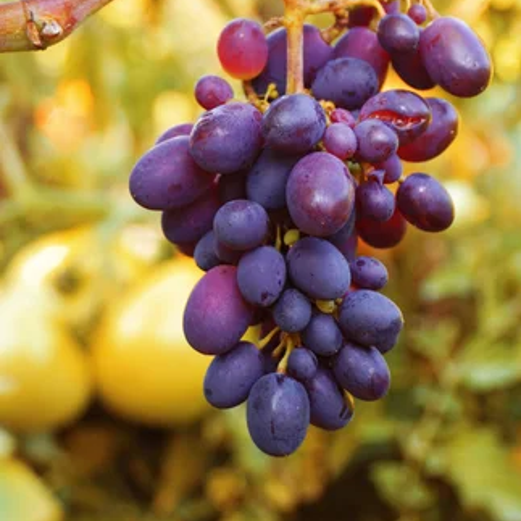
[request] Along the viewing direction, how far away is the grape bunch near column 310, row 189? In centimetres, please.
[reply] around 39.5 centimetres
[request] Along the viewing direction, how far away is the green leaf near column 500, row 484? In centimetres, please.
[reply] around 76.2 centimetres
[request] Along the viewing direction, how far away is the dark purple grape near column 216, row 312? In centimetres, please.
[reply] around 40.7 centimetres
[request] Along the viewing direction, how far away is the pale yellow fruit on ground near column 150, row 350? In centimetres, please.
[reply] around 79.4 centimetres
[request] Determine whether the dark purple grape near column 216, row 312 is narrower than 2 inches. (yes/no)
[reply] yes
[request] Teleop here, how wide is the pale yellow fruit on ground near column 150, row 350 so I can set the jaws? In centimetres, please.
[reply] around 8.7 centimetres
